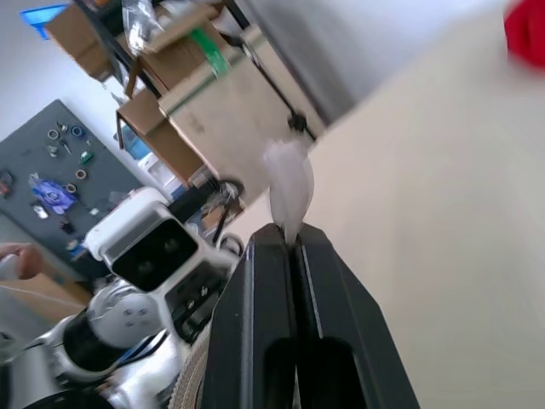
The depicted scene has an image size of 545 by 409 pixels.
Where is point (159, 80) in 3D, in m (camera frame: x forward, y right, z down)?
(1.012, -0.326, -0.366)

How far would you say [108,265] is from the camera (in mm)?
181

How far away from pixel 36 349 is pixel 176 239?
0.233 metres

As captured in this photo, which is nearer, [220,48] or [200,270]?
[200,270]

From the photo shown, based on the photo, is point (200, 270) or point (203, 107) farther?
point (203, 107)

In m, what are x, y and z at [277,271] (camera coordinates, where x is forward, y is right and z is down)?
(0.068, 0.002, 0.014)

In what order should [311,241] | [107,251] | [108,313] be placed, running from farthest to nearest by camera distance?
[108,313] → [107,251] → [311,241]

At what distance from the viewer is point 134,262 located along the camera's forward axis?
0.185 meters

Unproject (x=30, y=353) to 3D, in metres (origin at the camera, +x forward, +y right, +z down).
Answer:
(0.307, -0.220, 0.140)

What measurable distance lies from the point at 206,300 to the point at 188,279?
0.66 inches

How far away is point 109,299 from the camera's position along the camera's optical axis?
28.0 centimetres

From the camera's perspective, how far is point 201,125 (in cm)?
102.6

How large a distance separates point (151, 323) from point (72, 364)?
79mm

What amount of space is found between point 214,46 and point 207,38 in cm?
2.8

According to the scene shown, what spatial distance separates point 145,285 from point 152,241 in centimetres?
2.9

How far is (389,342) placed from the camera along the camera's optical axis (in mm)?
60

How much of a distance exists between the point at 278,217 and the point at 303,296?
0.026m

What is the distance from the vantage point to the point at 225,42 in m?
0.997

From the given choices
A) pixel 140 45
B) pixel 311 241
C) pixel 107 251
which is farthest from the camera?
pixel 140 45

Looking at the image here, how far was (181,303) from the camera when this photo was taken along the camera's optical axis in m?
0.201

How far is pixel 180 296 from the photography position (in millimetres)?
201

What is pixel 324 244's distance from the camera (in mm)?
75

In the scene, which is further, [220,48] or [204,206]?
[220,48]
